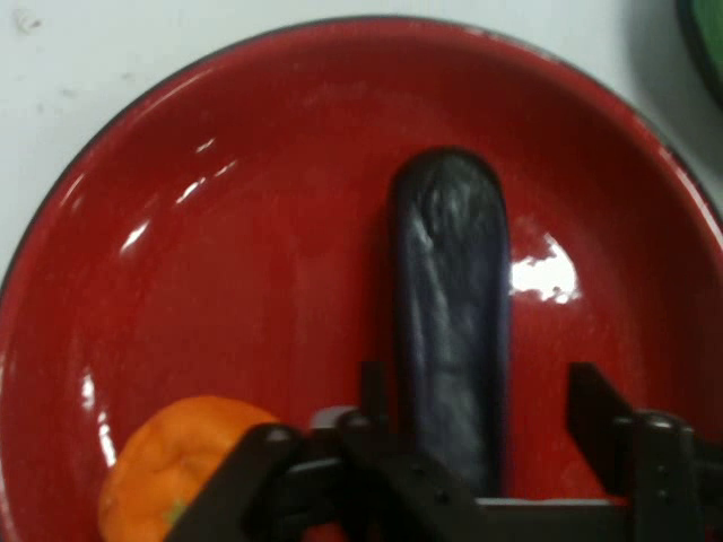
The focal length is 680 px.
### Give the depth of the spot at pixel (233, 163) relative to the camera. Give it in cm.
That's 27.1cm.

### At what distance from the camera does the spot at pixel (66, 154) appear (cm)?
Approximately 28.8cm.

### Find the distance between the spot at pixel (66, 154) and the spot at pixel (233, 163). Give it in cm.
Straight line: 7.5cm.

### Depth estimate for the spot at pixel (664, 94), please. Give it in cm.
Its depth is about 27.1cm.

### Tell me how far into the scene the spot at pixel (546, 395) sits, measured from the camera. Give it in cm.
The depth is 23.6cm.

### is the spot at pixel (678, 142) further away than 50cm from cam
No.

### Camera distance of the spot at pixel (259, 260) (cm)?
Roughly 26.3cm from the viewpoint.

